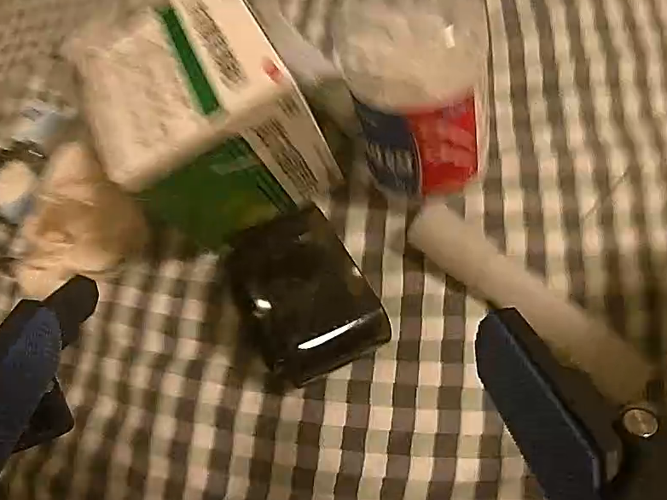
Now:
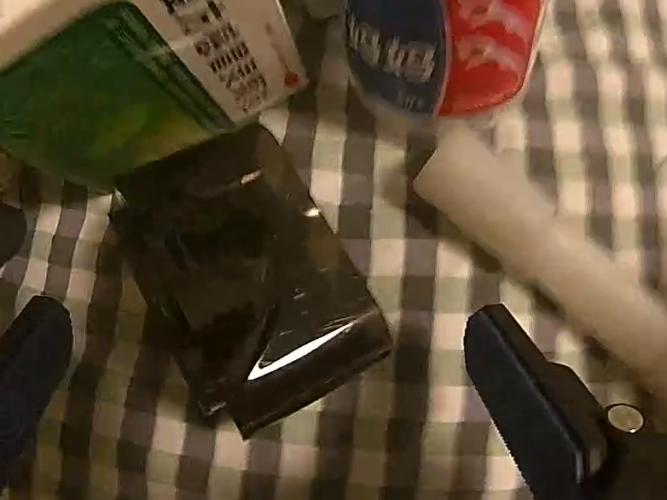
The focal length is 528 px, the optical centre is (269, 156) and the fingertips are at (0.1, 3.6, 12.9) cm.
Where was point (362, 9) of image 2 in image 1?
[370, 134]
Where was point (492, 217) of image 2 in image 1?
[458, 257]
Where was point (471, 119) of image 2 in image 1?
[448, 195]
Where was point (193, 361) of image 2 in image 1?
[270, 354]
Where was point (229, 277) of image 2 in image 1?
[290, 299]
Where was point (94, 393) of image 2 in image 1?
[200, 377]
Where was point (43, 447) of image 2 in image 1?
[160, 417]
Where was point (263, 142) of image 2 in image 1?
[314, 216]
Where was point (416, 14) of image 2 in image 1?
[399, 137]
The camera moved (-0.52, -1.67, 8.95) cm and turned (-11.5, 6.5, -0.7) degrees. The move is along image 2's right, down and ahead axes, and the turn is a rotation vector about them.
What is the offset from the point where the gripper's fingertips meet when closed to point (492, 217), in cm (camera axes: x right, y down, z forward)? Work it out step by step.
In image 1: (458, 257)
Lens distortion: significant, but it mostly cancels in the depth
Corrected for the turn = (458, 257) rotated by (11.5, -6.5, 0.7) degrees = (389, 150)
Parallax in x = 389 − 492 = -103 px
Pixels from centre = 389 − 269 = 120 px
Depth = (focal length × move right − pixels from centre × move ahead) ÷ parallax = (528 × (-0.52) − 120 × 8.95) ÷ (-103) = (-274.56 − 1074) ÷ (-103) = -1348.56 ÷ (-103) = 13.1 cm
Right of the camera ≈ 5.9 cm
Down from the camera ≈ 1.6 cm
From the fingertips = (right, down, depth) − fingertips = (5.9, 1.6, 13.1) − (0.1, 3.6, 12.9) = (5.8, -2.0, 0.2) cm
Between the fingers? no
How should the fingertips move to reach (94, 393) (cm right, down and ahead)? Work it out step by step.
In image 1: (200, 377)
Lens distortion: significant, but it mostly cancels in the depth
Corrected for the turn = (200, 377) rotated by (11.5, -6.5, 0.7) degrees = (142, 263)
Parallax in y = 263 − 393 = -130 px
Pixels from centre = 263 − 156 = 107 px
Depth = (focal length × move down − pixels from centre × move ahead) ÷ parallax = (528 × (-1.67) − 107 × 8.95) ÷ (-130) = (-881.76 − 957.65) ÷ (-130) = -1839.41 ÷ (-130) = 14.1 cm
Right of the camera ≈ -5.3 cm
Down from the camera ≈ 7.1 cm
From the fingertips = (right, down, depth) − fingertips = (-5.3, 7.1, 14.1) − (0.1, 3.6, 12.9) = (-5.4, 3.5, 1.2) cm
Between the fingers? no
